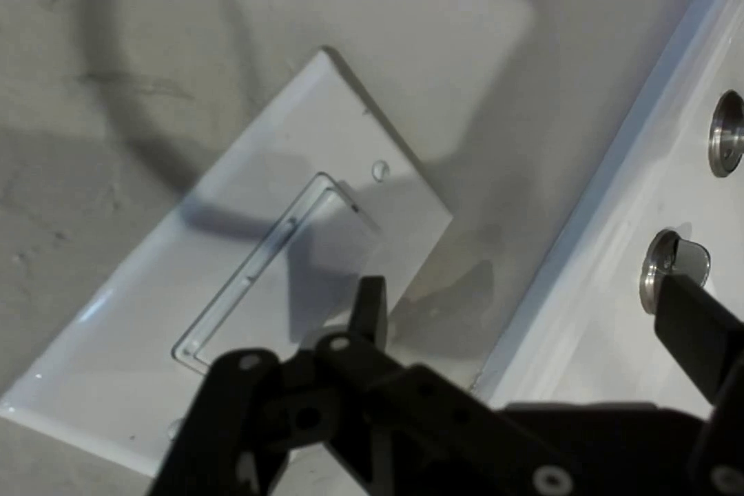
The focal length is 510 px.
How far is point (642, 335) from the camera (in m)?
0.361
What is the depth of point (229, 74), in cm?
13.7
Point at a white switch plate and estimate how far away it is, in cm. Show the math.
Pixel: (288, 224)
Opposite edges: (99, 455), (391, 139)
Size in pixels = √((391 − 99)² + (455 − 139)²) = 430 px
Real size ≈ 12.0 cm
Depth = focal length × real size ÷ size in pixels = 510 × 12.0 ÷ 430 = 14.2 cm
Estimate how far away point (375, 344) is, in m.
0.127
